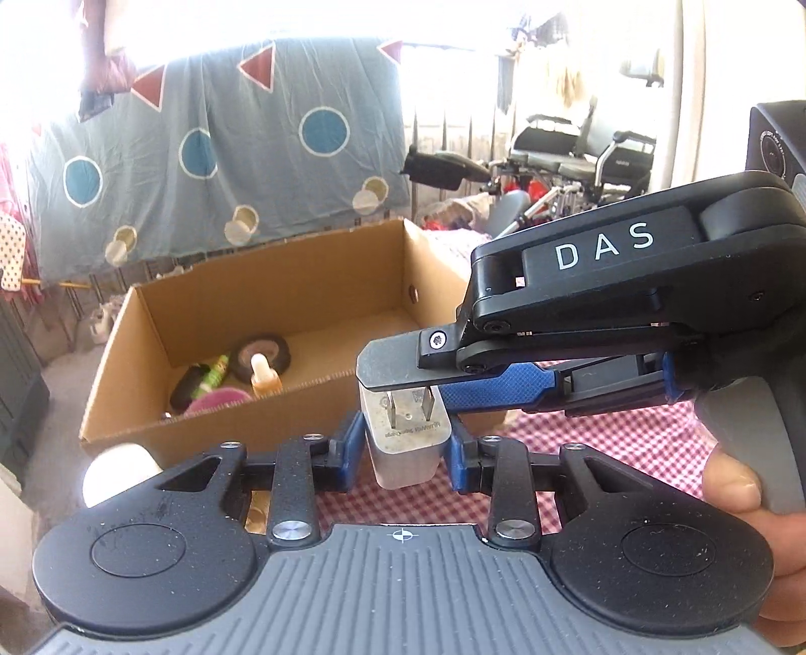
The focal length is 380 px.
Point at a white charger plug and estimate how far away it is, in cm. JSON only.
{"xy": [407, 444], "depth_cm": 11.8}
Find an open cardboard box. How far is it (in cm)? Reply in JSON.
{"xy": [126, 403], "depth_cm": 22.6}
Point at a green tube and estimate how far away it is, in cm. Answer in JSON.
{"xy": [214, 372], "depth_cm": 33.9}
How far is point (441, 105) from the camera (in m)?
1.428
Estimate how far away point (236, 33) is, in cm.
101.5
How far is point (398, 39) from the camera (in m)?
1.189
